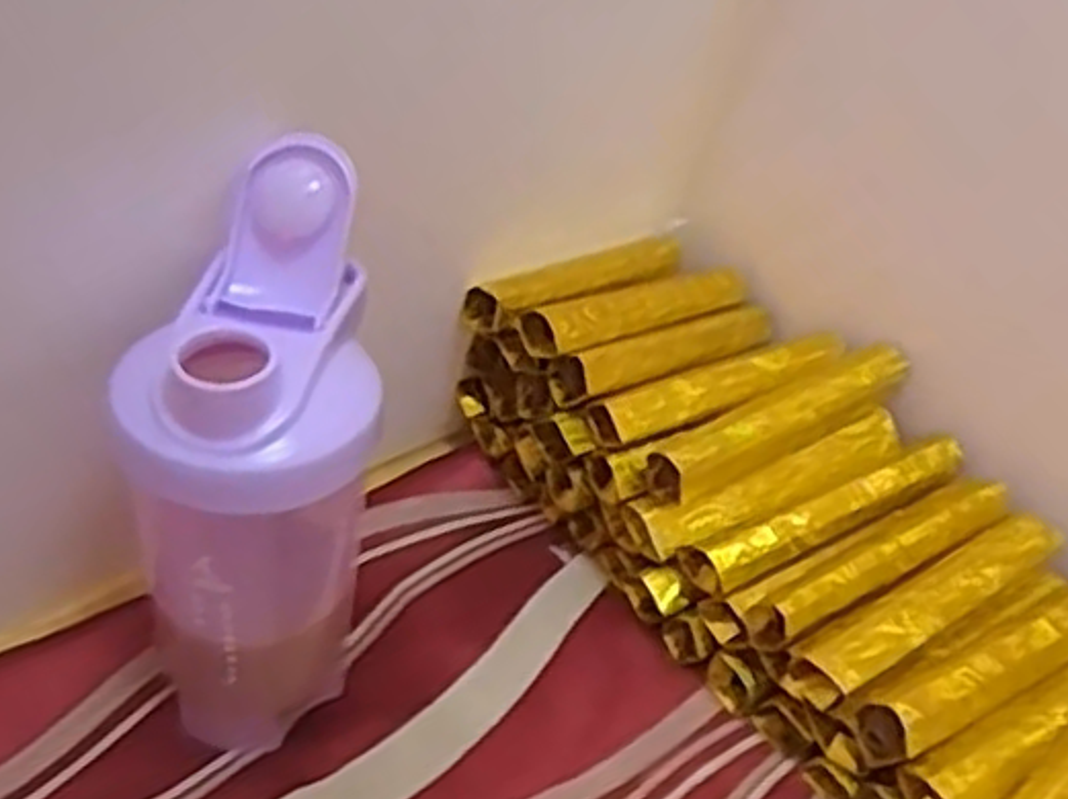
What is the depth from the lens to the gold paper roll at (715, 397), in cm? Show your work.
Edge pixels: (591, 430), (844, 345)
Real span parallel to the image plane ≈ 11.9 cm
Span in pixels = √((844 − 591)² + (430 − 345)²) = 267 px
Focal length ≈ 1200 px
Distance from the camera = focal length × real span / span in pixels = 1200 × 11.9 / 267 = 53.5 cm
